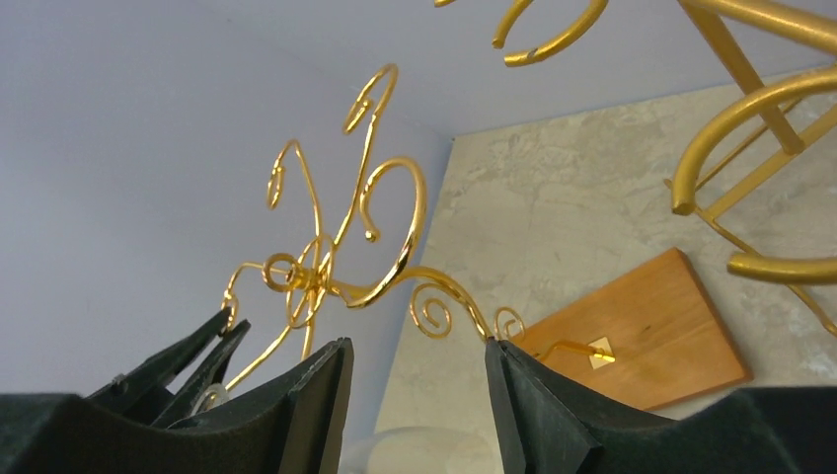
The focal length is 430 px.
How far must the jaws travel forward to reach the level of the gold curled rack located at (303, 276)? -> 9.2 cm forward.
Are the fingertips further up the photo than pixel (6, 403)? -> Yes.
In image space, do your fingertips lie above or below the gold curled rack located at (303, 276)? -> In the image, the fingertips are below the gold curled rack located at (303, 276).
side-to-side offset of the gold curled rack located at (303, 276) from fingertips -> Roughly 7.0 cm left.
